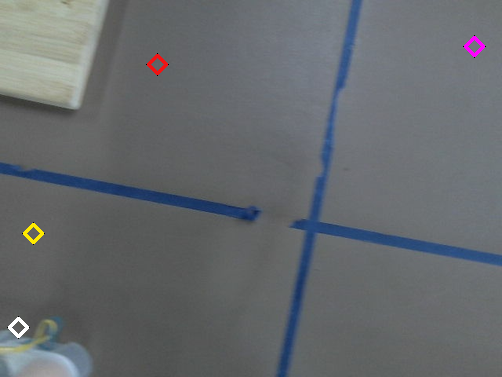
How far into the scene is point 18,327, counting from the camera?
0.315 m
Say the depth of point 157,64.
0.334 m
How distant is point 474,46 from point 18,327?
0.494 m
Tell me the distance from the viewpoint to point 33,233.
0.320 m
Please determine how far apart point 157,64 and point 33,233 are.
0.188 m
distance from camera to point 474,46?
0.350 m
